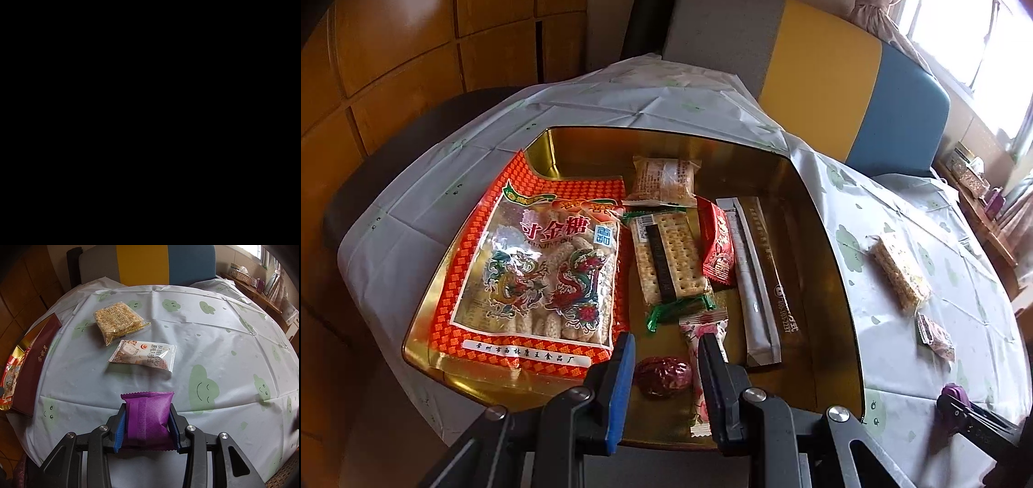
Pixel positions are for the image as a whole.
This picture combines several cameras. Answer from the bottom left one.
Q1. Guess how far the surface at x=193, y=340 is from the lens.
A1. Somewhere near 17.3 cm.

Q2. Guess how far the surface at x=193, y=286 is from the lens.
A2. Somewhere near 58.2 cm.

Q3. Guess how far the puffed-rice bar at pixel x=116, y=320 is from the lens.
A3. Somewhere near 18.0 cm.

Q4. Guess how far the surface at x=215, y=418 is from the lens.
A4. Somewhere near 11.3 cm.

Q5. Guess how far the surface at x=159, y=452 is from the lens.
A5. Somewhere near 10.0 cm.

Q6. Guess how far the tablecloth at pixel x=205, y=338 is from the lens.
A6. Somewhere near 17.4 cm.

